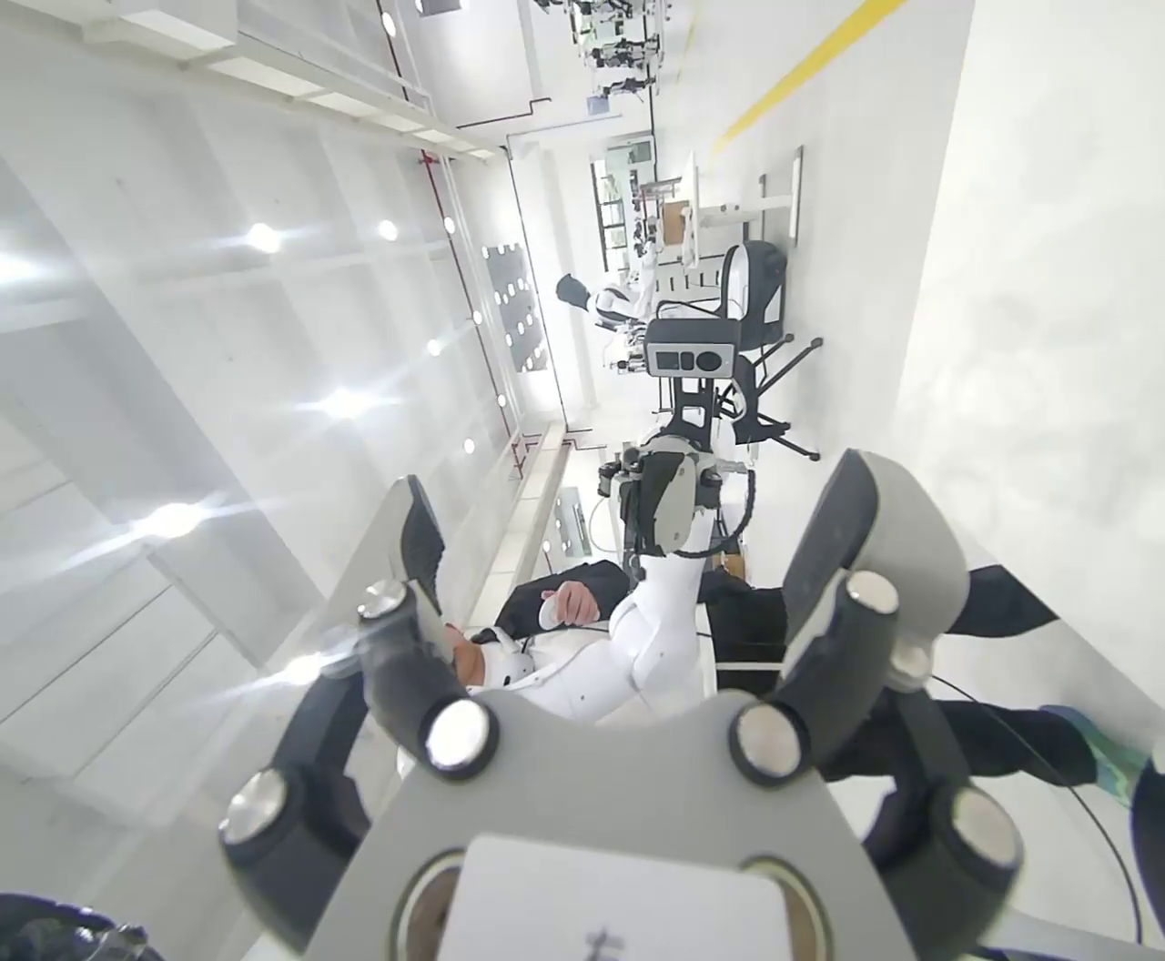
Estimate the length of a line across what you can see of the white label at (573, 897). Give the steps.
Real size ≈ 3.5 cm
Opposite edges: (455, 897), (783, 897)
Size in pixels = 783 − 455 = 328 px
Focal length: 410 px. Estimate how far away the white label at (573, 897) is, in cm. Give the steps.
Distance from the camera = focal length × real size ÷ size in pixels = 410 × 3.5 ÷ 328 = 4.4 cm
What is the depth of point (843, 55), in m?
1.726
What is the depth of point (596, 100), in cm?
549.0
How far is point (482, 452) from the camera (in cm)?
579.5
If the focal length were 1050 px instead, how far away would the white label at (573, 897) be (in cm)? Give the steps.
Distance from the camera = focal length × real size ÷ size in pixels = 1050 × 3.5 ÷ 328 = 11.2 cm
